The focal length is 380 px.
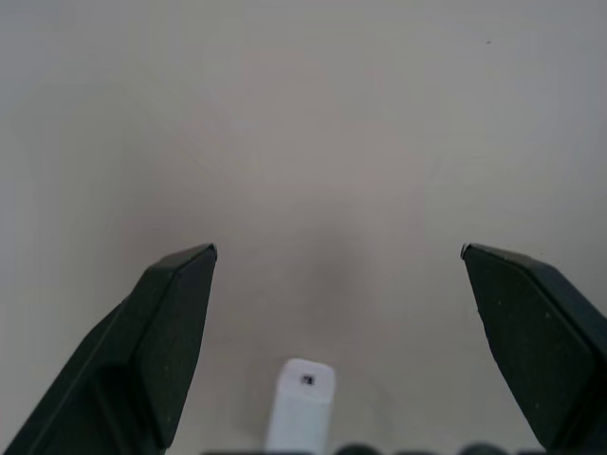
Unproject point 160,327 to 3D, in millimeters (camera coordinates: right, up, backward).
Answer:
(-25, -17, -65)

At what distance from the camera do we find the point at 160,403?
0.212 ft

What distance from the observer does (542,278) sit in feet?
0.234

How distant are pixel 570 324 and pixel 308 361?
9.1 cm

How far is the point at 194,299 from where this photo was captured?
84 mm

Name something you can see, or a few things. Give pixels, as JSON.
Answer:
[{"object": "small white charger", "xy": [301, 409]}]

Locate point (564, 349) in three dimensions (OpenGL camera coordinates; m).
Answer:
(0.044, -0.020, -0.063)

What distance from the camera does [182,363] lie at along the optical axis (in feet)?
0.245

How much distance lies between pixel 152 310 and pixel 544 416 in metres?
0.073

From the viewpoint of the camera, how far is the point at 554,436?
2.58 inches

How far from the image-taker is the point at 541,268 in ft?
0.244

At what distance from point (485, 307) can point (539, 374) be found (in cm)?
2.2

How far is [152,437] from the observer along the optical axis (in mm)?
67

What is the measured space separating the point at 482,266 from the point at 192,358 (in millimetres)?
71

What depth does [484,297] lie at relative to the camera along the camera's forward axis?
9.1cm
